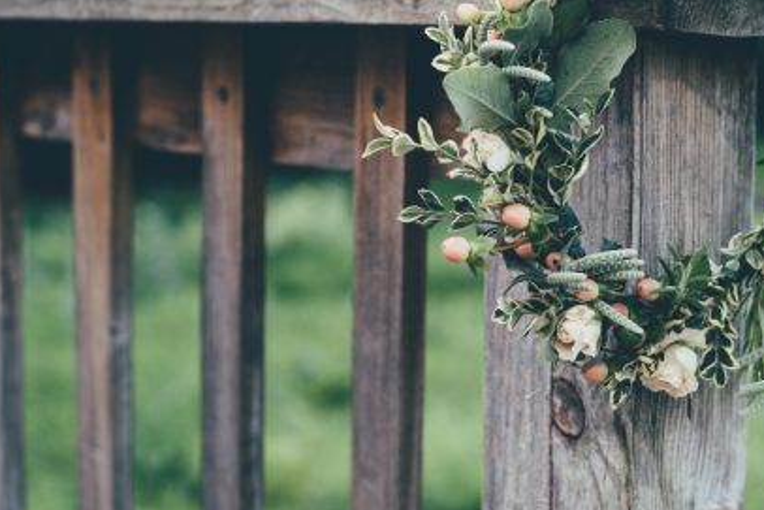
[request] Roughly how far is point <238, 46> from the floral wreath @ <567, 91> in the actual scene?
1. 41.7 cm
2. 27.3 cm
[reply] 2
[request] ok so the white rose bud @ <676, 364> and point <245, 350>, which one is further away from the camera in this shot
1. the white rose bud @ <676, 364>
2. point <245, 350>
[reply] 2
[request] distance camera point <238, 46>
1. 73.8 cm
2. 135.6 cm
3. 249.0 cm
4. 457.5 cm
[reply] 1
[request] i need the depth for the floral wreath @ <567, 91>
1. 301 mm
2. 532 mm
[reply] 2
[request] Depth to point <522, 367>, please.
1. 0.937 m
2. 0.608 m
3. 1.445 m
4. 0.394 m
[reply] 2
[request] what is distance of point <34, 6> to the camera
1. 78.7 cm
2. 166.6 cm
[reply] 1
